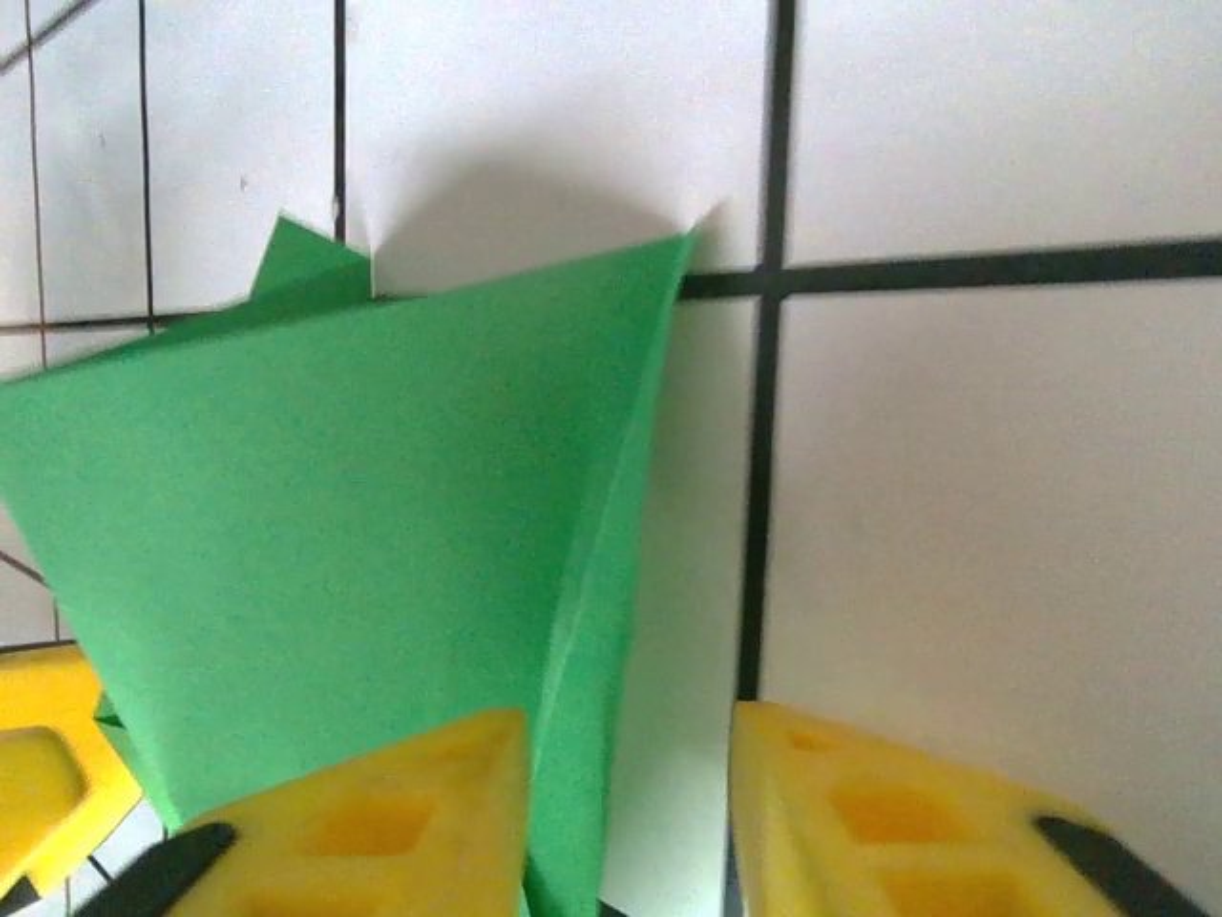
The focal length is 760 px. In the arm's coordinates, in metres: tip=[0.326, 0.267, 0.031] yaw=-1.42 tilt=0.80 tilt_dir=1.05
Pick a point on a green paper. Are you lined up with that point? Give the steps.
Green paper: pixel (325, 533)
Going straight down, the gripper lands at: (710, 705)
Error right in the picture ≈ -0.054 m
Error up in the picture ≈ 0.024 m
Picture right, in the arm's axes = (cos(yaw), sin(yaw)) = (cos(-1.42), sin(-1.42)) = (0.150, -0.989)
Picture up, in the arm's axes = (-sin(yaw), cos(yaw)) = (0.989, 0.150)
Move = error right × picture right + error up × picture up = -0.054 × (0.150, -0.989) + 0.024 × (0.989, 0.150) = (0.016, 0.057) m
Target = tip + move = (0.326, 0.267) + (0.016, 0.057) = (0.342, 0.324) m
Distance to move = √(0.016² + 0.057²) = 0.059 m
Lined up (within 0.02 m)? 0.059 ≥ 0.02, so no
